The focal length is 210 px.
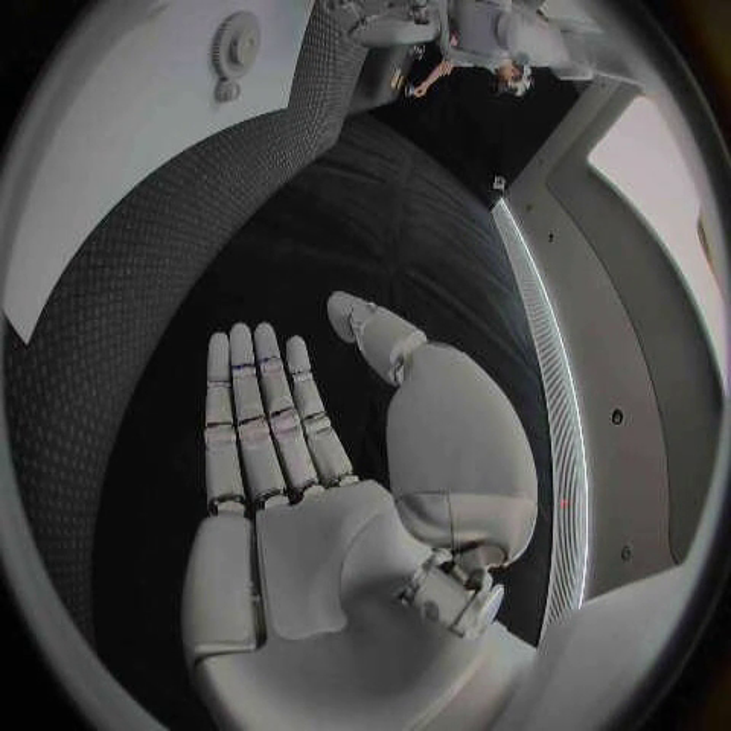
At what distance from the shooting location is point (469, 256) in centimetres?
140.2

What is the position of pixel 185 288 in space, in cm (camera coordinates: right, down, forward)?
(-23.1, -8.0, 20.6)

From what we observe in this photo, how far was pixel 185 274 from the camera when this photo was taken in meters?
0.197

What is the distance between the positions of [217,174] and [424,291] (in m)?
0.987

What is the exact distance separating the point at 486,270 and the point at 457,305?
27.41 inches

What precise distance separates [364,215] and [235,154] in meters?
0.982

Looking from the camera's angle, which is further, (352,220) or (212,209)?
(352,220)

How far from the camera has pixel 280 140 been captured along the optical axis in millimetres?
266

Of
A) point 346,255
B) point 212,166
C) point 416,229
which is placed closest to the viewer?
point 212,166

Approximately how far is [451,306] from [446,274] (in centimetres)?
21.0

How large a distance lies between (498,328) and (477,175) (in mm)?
2274

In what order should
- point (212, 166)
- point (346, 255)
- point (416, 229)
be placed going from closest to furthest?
1. point (212, 166)
2. point (346, 255)
3. point (416, 229)

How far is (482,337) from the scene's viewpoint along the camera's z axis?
3.621 feet

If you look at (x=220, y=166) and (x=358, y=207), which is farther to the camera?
(x=358, y=207)

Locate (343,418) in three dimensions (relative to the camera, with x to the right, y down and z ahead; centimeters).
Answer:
(-5.1, 13.3, 62.3)

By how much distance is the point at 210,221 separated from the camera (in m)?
0.206

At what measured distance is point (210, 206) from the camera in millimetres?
193

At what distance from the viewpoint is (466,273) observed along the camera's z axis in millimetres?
1282

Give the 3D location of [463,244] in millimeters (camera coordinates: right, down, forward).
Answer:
(841, -778, 1440)

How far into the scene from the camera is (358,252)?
0.918 m

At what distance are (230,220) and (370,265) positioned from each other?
0.739 metres

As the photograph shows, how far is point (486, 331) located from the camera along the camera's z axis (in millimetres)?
1148

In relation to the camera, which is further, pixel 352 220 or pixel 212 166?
pixel 352 220
